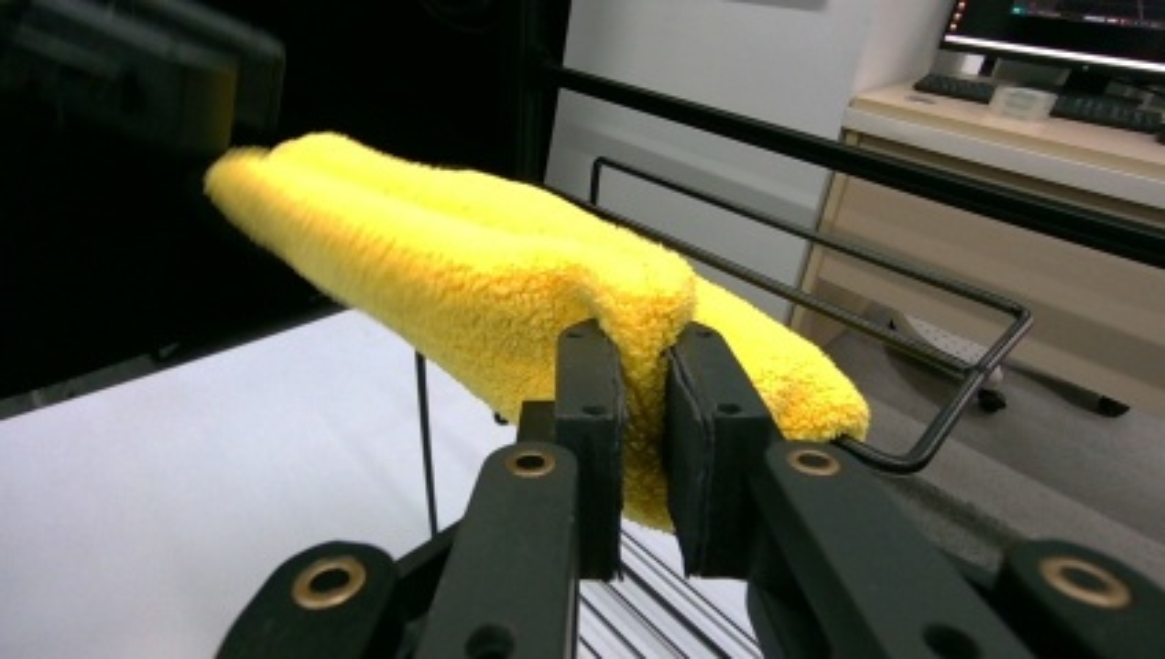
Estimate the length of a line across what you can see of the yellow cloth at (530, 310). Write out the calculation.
Real size ≈ 4.8 cm
Endpoints: (472, 391), (597, 220)
Size in the image = √((597 - 472)² + (391 - 220)²) = 212 px
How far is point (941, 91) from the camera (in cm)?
130.9
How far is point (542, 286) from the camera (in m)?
0.118
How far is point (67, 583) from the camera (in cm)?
36.3
